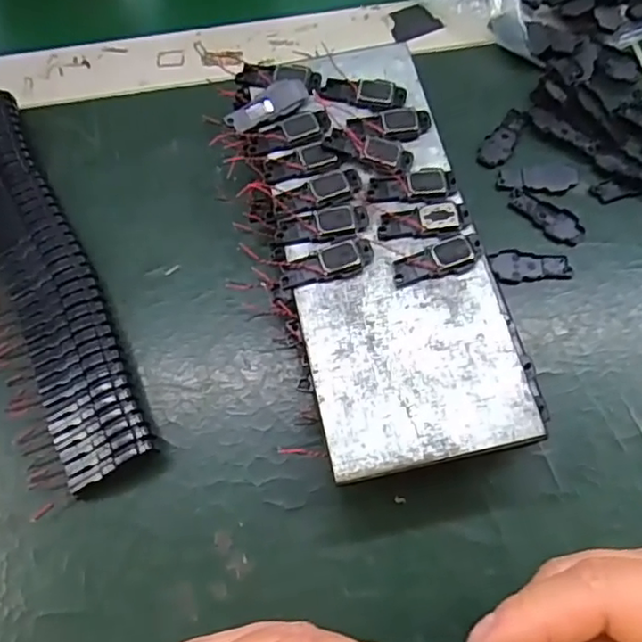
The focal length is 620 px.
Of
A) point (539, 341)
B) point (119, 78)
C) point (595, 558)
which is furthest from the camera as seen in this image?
point (119, 78)

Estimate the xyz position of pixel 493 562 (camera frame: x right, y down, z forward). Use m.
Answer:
(0.069, 0.096, 0.249)

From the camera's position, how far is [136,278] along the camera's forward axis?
30.2cm

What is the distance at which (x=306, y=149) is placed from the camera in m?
0.28

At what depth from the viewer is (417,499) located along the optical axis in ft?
0.85

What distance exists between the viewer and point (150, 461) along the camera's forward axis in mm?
266

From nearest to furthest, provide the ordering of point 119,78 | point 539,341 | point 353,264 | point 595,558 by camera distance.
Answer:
point 595,558 → point 353,264 → point 539,341 → point 119,78

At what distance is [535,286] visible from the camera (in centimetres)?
29.5

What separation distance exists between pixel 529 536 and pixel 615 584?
87mm

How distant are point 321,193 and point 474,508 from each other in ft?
0.48

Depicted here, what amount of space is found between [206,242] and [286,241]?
64 millimetres

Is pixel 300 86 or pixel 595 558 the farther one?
pixel 300 86

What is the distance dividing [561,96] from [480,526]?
222 mm

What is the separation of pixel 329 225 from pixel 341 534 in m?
0.13

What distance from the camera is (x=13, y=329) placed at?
286 mm

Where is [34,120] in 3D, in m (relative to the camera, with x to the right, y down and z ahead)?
(-0.159, -0.111, 0.346)

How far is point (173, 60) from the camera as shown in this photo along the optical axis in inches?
14.00

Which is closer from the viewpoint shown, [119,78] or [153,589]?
[153,589]

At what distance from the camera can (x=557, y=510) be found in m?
0.26

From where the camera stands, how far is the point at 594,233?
0.30m

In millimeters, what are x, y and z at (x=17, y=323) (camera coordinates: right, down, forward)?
(-139, 1, 285)

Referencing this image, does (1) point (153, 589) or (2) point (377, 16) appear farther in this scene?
(2) point (377, 16)

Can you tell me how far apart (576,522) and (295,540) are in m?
0.12
